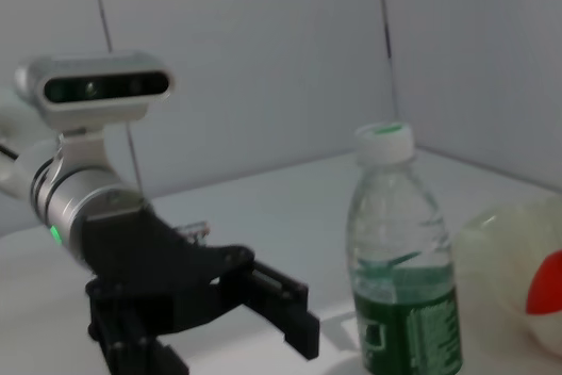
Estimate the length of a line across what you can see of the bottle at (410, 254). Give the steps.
True span ~ 5.6 cm
Opposite edges: (348, 262), (449, 250)
Span in the image = sqrt((449 - 348)**2 + (262 - 250)**2) = 102 px
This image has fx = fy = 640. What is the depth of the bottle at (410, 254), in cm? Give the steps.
Depth = focal length * true span / span in the image = 640 * 5.6 / 102 = 35.1 cm
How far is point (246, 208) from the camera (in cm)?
80.7
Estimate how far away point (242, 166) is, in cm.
93.6
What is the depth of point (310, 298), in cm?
55.5
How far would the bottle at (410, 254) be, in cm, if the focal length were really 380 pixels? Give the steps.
Depth = focal length * true span / span in the image = 380 * 5.6 / 102 = 20.9 cm
